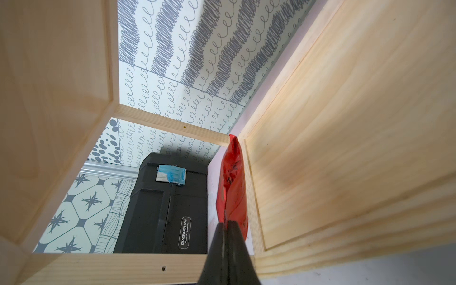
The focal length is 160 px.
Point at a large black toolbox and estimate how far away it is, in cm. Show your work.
Position in the image: (165, 221)
Endpoints: (129, 202), (207, 203)
Apparent size = sqrt((207 - 129)^2 + (203 - 202)^2) = 78 px
Actual size ≈ 17.7 cm
Depth = focal length * actual size / apparent size = 160 * 17.7 / 78 = 36.3 cm
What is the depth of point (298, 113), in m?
0.164
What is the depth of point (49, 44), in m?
0.091
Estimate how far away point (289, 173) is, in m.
0.156
